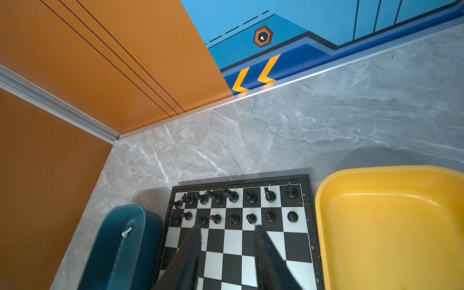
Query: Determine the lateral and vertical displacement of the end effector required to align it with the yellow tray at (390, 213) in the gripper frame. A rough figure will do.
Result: Aligning the claw with the yellow tray at (390, 213) in the gripper's own frame takes 9 inches to the right and 4 inches down.
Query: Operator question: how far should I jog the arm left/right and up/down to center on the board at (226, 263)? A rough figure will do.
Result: 0 inches to the right and 8 inches down should do it.
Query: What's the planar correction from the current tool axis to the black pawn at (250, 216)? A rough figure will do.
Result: The alignment correction needed for the black pawn at (250, 216) in the gripper frame is 2 inches to the right and 6 inches down.
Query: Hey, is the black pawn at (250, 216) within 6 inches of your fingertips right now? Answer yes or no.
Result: no
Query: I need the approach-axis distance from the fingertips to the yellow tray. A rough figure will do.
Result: About 4 inches along the axis.
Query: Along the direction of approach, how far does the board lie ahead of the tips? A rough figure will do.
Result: About 4 inches.
